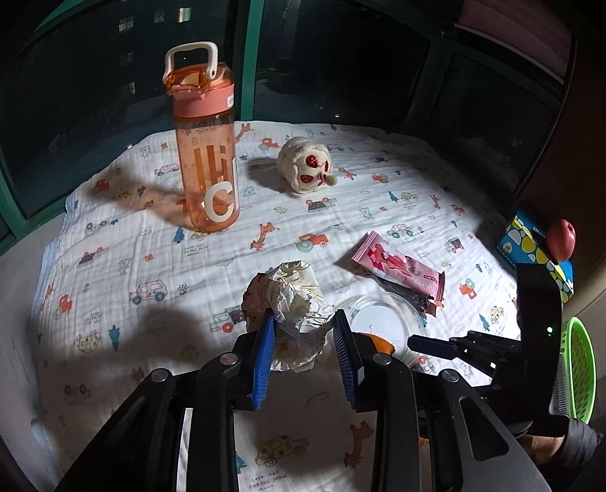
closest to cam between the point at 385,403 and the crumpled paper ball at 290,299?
the point at 385,403

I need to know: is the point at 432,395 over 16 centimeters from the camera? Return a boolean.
false

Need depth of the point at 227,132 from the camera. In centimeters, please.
21.7 centimeters

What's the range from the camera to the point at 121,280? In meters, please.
0.234 meters

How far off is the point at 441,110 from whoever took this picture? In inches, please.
23.4 inches

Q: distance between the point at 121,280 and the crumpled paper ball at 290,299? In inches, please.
10.1 inches

